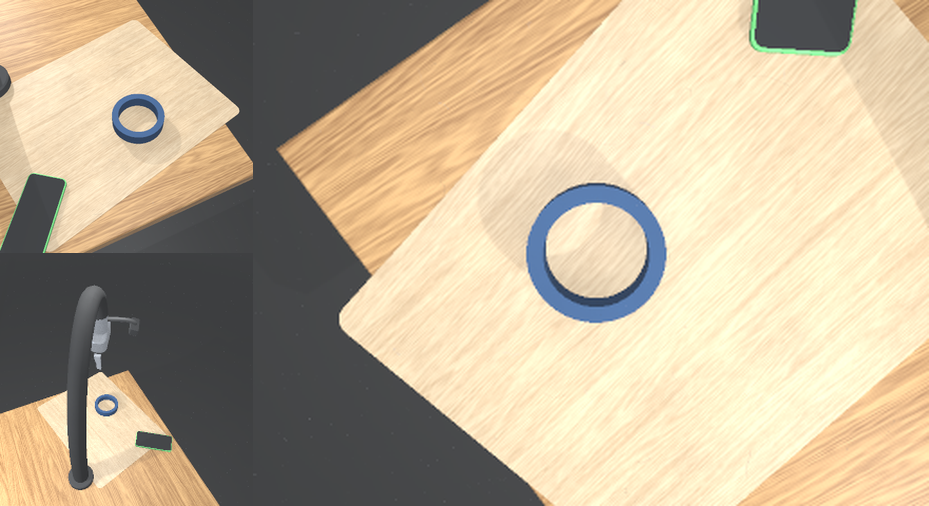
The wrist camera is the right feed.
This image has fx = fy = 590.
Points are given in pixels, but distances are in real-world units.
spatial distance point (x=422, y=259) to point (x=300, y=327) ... 866mm
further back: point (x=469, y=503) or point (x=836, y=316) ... point (x=469, y=503)
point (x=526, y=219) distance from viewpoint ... 440mm
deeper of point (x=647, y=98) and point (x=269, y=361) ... point (x=269, y=361)
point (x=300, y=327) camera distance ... 1174mm
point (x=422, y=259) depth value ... 446mm
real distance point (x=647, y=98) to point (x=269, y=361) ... 1078mm
